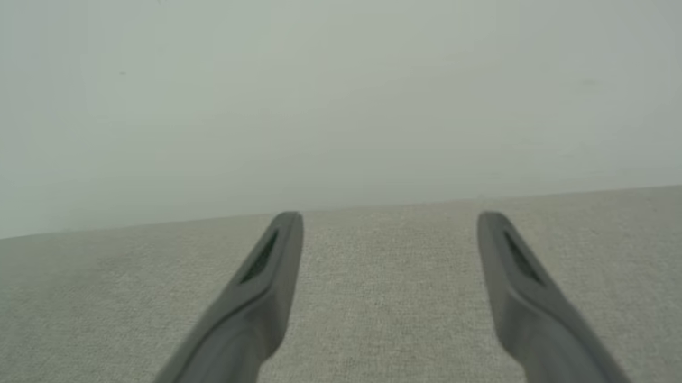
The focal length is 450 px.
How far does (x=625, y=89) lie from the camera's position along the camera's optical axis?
534 mm

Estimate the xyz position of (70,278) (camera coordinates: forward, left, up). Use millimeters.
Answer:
(449, 261, -85)

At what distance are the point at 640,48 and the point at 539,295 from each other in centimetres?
57.7

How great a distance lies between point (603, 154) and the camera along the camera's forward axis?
0.573m

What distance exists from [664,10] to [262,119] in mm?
538

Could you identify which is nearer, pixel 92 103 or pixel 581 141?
pixel 581 141

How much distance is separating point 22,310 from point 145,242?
0.424ft

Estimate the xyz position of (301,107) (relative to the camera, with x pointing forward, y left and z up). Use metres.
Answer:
(0.641, 0.055, 0.119)

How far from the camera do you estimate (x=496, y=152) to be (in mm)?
604

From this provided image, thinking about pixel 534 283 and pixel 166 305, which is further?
pixel 166 305

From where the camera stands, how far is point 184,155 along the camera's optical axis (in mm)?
722

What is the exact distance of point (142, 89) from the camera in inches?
27.19

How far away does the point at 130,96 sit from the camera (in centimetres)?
70.2

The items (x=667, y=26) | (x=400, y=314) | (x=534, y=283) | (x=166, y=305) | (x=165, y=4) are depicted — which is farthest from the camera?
(x=165, y=4)

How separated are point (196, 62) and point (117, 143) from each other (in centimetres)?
20.8

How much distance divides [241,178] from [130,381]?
1.447ft

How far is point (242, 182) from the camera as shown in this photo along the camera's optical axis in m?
0.717

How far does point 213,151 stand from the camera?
0.707 metres

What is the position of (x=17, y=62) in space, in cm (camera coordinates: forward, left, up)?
(72.3, 49.9, 19.9)

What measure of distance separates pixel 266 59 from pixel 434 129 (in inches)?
9.86

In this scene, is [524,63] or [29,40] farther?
[29,40]

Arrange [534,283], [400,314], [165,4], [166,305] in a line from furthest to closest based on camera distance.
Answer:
[165,4], [166,305], [400,314], [534,283]

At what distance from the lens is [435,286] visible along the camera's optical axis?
1.062ft
